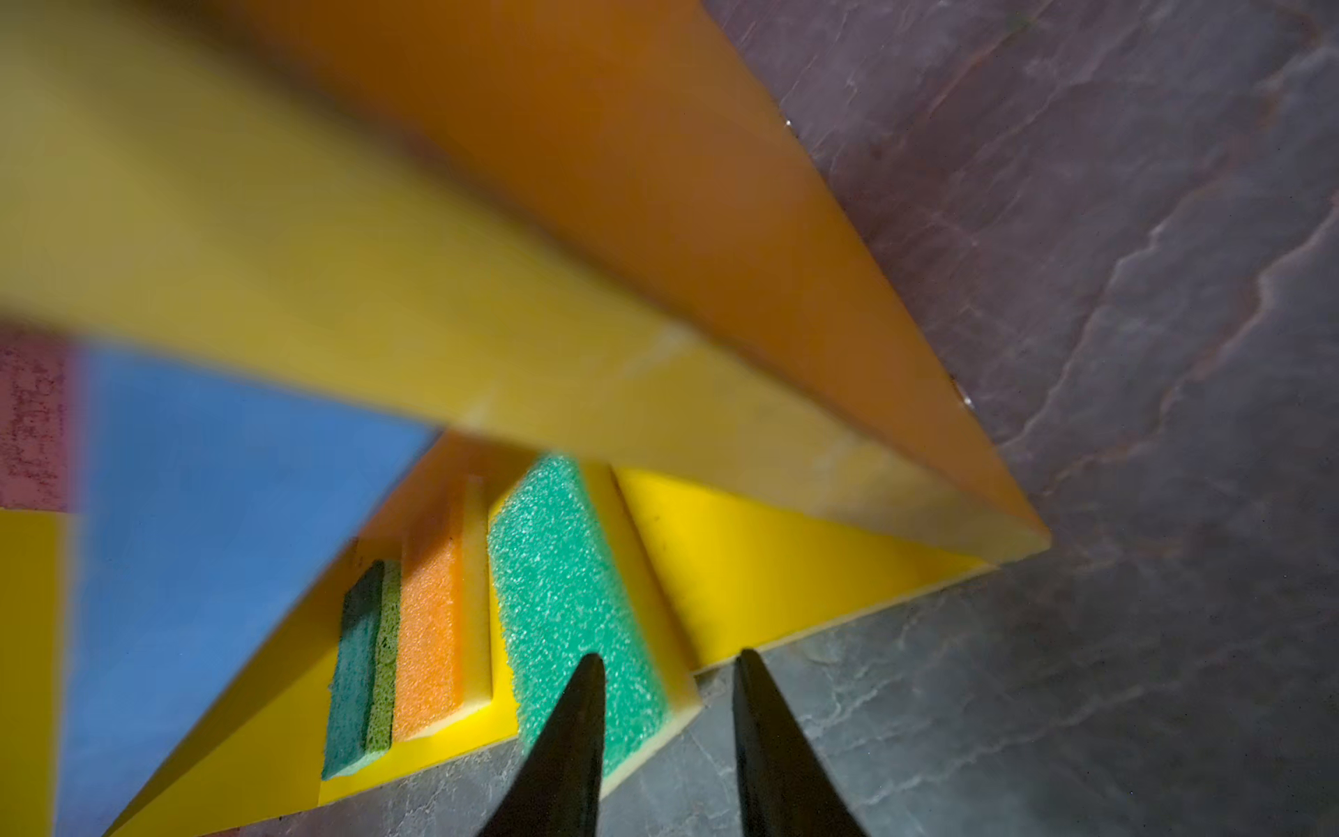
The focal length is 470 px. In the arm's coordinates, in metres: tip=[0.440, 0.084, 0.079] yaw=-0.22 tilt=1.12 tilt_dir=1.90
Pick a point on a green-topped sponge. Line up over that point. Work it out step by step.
Green-topped sponge: pixel (579, 594)
Spot straight below the gripper: (818, 658)
Offset right in the picture: about -0.071 m
Offset up in the picture: about 0.018 m
Picture right, in the arm's axes = (cos(yaw), sin(yaw)) = (cos(-0.22), sin(-0.22)) = (0.976, -0.218)
Picture up, in the arm's axes = (-sin(yaw), cos(yaw)) = (0.218, 0.976)
Move = offset right * picture right + offset up * picture up = -0.071 * (0.976, -0.218) + 0.018 * (0.218, 0.976) = (-0.065, 0.033) m
Target = tip + move = (0.440, 0.084) + (-0.065, 0.033) = (0.375, 0.117) m
Length of the move = sqrt((-0.065)^2 + 0.033^2) = 0.073 m
Lined up already (within 0.02 m)? 0.073 >= 0.02, so no
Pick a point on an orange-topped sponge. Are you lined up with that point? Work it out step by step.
Orange-topped sponge: pixel (443, 667)
Spot straight below the gripper: (818, 658)
Offset right in the picture: about -0.178 m
Offset up in the picture: about -0.008 m
Picture right, in the arm's axes = (cos(yaw), sin(yaw)) = (cos(-0.22), sin(-0.22)) = (0.976, -0.218)
Picture up, in the arm's axes = (-sin(yaw), cos(yaw)) = (0.218, 0.976)
Move = offset right * picture right + offset up * picture up = -0.178 * (0.976, -0.218) + (-0.008) * (0.218, 0.976) = (-0.175, 0.031) m
Target = tip + move = (0.440, 0.084) + (-0.175, 0.031) = (0.265, 0.115) m
Length of the move = sqrt((-0.175)^2 + 0.031^2) = 0.178 m
Lined up (within 0.02 m)? 0.178 >= 0.02, so no
